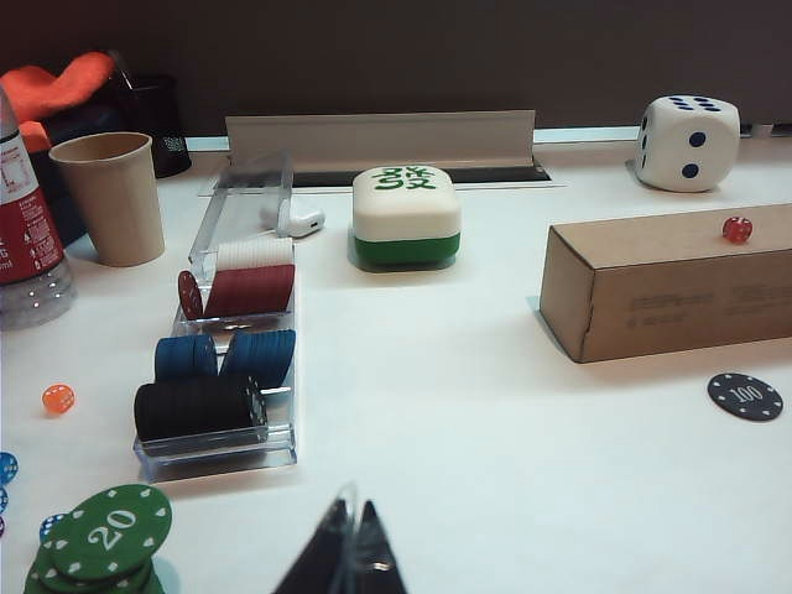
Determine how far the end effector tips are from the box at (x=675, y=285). 298 mm
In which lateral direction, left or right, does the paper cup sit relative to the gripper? Left
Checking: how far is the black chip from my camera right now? 324 mm
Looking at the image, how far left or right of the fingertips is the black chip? Right 202 mm
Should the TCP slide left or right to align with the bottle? Left
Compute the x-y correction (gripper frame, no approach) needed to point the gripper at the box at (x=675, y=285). Right 167 mm, then down 76 mm
